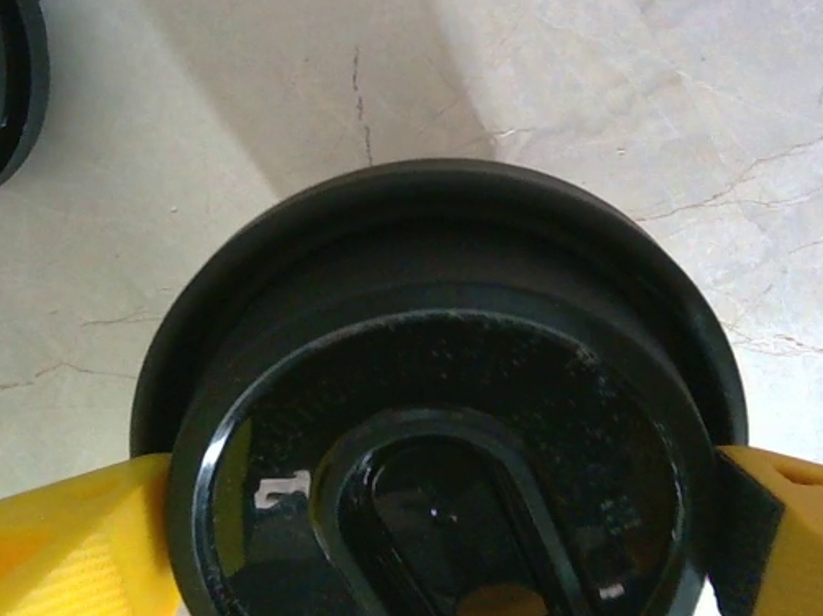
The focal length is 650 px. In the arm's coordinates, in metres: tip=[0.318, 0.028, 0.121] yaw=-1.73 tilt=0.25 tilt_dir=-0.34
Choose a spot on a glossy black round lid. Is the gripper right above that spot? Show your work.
Glossy black round lid: at (445, 439)
Going straight down, the gripper lands at: (447, 485)
Offset right in the image ~ -0.001 m
Offset up in the image ~ 0.013 m
Image right, in the arm's axes = (cos(yaw), sin(yaw)) = (cos(-1.73), sin(-1.73)) = (-0.159, -0.987)
Image up, in the arm's axes = (-sin(yaw), cos(yaw)) = (0.987, -0.159)
Move = offset right * image right + offset up * image up = -0.001 * (-0.159, -0.987) + 0.013 * (0.987, -0.159) = (0.013, -0.001) m
Goal = tip + move = (0.318, 0.028) + (0.013, -0.001) = (0.331, 0.027) m
Distance to move = sqrt(0.013**2 + (-0.001)**2) = 0.013 m
Lined up (within 0.02 m)? 0.013 < 0.02, so yes
